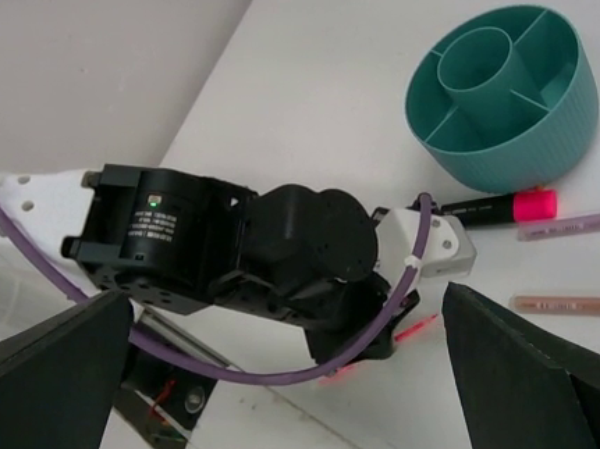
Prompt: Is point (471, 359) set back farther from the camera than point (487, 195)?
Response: no

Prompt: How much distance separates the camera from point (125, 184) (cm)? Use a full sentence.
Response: Point (125, 184) sits 32.3 cm from the camera.

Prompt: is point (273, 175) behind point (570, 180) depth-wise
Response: yes

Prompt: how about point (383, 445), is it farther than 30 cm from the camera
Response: yes

